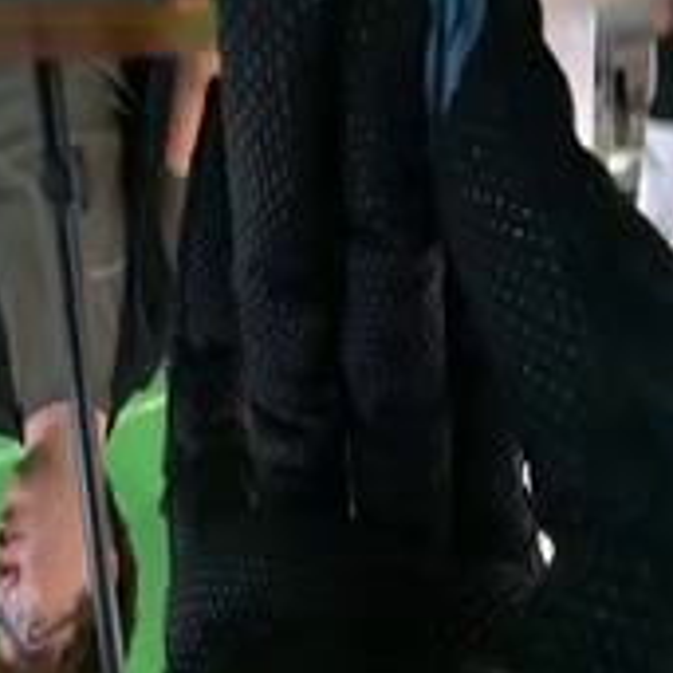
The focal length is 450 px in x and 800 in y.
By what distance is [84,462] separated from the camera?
403 millimetres

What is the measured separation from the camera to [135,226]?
70.0 centimetres

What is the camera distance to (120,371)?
712 millimetres

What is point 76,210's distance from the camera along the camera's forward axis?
0.372 m

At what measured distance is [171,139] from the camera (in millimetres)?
698

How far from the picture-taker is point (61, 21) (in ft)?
0.854
